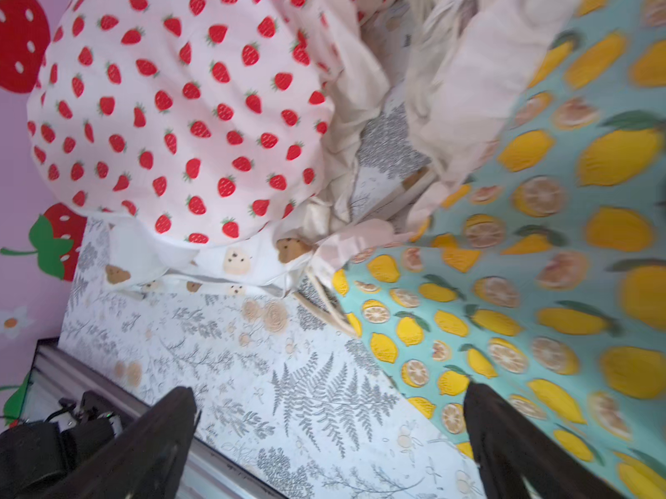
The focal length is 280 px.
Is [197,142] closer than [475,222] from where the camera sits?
No

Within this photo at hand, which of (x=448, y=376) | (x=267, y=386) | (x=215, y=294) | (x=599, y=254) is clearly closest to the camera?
(x=599, y=254)

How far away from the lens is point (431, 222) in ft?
0.579

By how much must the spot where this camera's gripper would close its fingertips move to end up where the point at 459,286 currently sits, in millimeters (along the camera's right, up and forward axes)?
(67, 31, 52)

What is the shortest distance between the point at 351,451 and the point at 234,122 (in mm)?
343

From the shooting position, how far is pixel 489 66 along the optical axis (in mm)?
175

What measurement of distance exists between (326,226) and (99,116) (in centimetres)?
24.9

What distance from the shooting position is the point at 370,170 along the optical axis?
13.17 inches

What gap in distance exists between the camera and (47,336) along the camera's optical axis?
59.7cm

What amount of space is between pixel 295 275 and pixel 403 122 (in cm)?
21.1

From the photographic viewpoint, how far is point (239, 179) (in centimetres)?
25.8

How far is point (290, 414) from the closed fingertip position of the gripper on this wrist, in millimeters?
283

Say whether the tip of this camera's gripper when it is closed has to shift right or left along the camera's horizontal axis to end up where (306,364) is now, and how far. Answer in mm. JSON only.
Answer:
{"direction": "left", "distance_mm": 32}

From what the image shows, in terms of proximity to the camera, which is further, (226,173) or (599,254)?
(226,173)

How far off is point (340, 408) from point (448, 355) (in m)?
0.176

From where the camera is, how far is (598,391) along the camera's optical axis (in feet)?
0.368

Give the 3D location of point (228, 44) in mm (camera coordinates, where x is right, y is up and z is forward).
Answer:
(-97, 176, 254)

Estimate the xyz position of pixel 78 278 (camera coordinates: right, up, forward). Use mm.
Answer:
(-525, -56, 565)

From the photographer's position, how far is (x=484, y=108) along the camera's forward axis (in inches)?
6.96

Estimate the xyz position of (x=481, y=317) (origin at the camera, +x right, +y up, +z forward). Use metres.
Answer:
(0.076, -0.033, 0.146)

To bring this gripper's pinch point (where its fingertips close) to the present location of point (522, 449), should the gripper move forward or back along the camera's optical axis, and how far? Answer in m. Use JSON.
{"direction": "back", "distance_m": 0.025}

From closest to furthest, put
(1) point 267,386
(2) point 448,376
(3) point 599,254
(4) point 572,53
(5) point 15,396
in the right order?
(3) point 599,254 → (4) point 572,53 → (2) point 448,376 → (1) point 267,386 → (5) point 15,396

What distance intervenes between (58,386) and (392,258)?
71.5 centimetres

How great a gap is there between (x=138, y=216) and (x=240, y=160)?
0.112 metres

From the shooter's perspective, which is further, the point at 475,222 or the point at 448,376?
the point at 448,376

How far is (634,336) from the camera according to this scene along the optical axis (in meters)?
0.100

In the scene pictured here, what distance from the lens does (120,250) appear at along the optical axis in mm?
390
